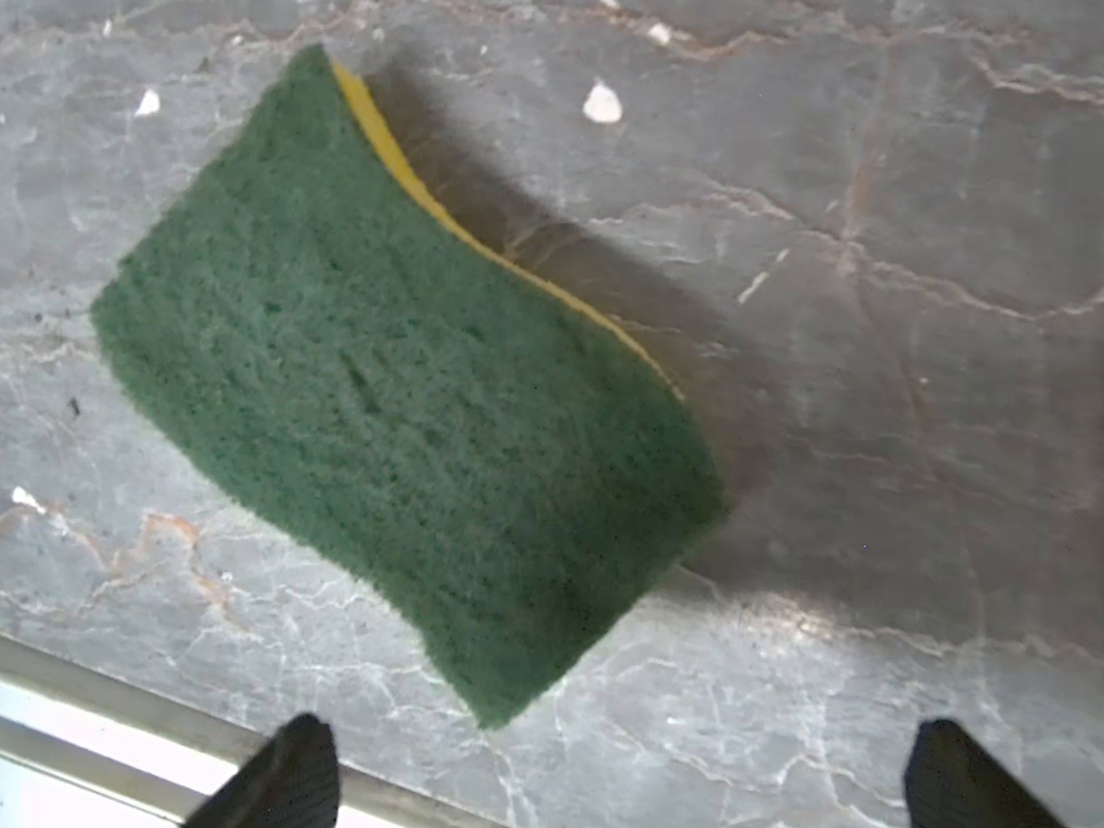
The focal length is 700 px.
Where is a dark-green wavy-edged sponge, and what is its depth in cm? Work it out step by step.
Location: (395, 390)
Endpoints: (189, 189), (629, 608)
Size in the image = √((629 − 189)² + (608 − 189)²) = 608 px
Real size ≈ 10.9 cm
Depth = focal length × real size ÷ size in the image = 700 × 10.9 ÷ 608 = 12.5 cm
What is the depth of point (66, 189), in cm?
15.4
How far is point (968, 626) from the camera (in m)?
0.15
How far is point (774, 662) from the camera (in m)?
0.15
